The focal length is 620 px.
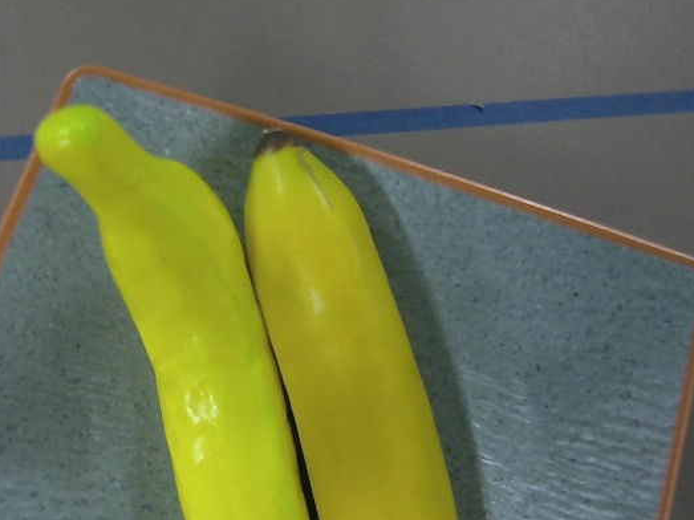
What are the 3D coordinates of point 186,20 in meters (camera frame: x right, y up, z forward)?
(-0.068, 0.101, 0.264)

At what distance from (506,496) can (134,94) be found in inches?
6.56

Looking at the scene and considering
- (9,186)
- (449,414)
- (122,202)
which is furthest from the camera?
(9,186)

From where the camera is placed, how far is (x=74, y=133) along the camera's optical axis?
0.125 meters

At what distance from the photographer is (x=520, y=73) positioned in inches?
10.64

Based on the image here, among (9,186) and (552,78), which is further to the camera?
(552,78)

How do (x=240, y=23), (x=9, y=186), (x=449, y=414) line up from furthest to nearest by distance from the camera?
(x=240, y=23) → (x=9, y=186) → (x=449, y=414)

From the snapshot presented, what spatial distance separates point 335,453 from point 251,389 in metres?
0.028

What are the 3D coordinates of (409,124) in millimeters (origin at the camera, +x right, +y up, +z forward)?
(26, 57, 262)

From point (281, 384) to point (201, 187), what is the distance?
0.186 feet

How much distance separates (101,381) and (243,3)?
170 millimetres

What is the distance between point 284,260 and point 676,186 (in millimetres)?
190

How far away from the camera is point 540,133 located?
266 mm

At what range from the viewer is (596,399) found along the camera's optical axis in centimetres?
19.0

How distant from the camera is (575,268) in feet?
0.633

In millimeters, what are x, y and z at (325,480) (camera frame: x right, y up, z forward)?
(-6, -58, 161)

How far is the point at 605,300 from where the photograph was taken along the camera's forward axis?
0.192 meters

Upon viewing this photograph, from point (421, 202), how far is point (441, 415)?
0.221 ft

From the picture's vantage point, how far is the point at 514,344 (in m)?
0.193

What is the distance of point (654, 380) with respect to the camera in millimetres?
187

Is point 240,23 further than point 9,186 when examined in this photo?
Yes

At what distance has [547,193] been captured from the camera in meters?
0.261

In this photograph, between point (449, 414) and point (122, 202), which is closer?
point (122, 202)
